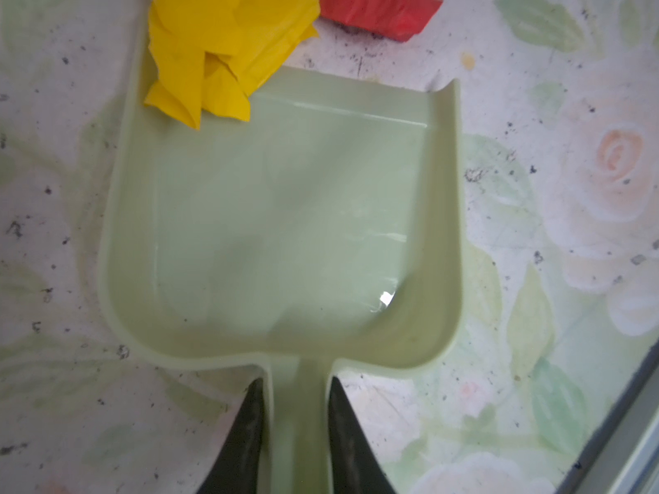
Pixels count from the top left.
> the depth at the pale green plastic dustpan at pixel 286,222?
113 millimeters
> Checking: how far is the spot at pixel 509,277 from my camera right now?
146 millimeters
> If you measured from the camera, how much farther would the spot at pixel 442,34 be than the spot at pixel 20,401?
46 millimeters
